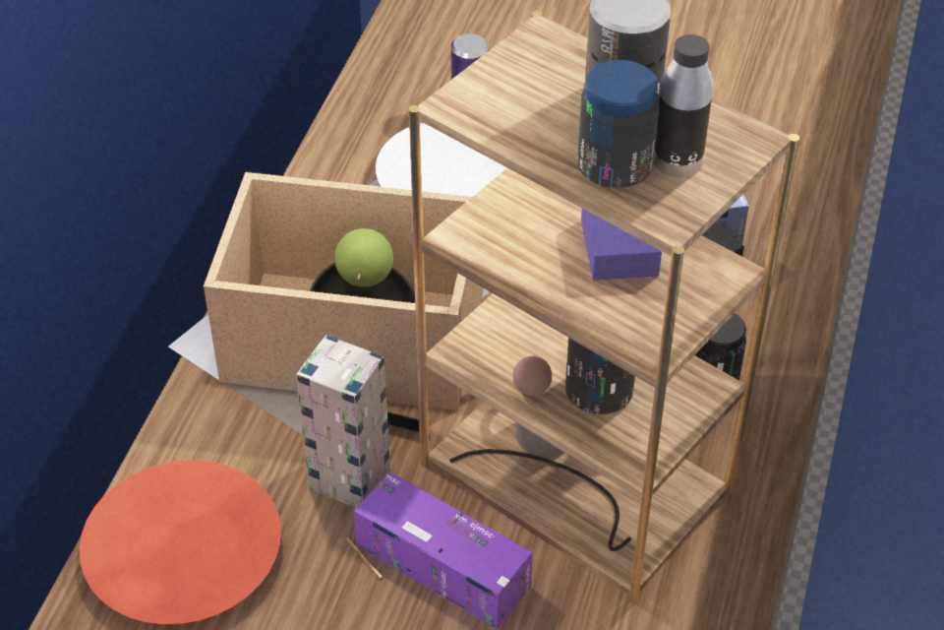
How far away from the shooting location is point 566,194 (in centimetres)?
152.3

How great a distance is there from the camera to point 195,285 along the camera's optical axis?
2977mm

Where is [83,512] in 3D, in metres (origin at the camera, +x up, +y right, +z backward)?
(-0.318, -0.627, -2.707)

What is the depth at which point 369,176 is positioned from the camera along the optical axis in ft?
7.676

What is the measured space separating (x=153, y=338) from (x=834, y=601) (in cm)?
123.0

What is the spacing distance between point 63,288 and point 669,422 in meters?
1.061

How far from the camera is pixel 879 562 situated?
287.7 cm

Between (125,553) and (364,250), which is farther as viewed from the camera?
(364,250)

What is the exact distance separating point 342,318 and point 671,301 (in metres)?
0.559

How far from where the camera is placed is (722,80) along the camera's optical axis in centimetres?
248.6

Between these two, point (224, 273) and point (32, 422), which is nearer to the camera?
point (224, 273)

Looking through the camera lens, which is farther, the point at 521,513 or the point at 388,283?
the point at 388,283

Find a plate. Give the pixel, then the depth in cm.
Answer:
(180, 541), 191.1 cm

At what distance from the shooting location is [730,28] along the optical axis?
2.572 metres

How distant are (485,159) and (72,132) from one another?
0.588 m

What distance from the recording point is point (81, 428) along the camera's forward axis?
8.627ft

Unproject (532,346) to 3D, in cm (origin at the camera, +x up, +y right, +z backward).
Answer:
(-3.4, 6.7, -186.8)

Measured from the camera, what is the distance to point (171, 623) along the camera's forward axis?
1.816 meters
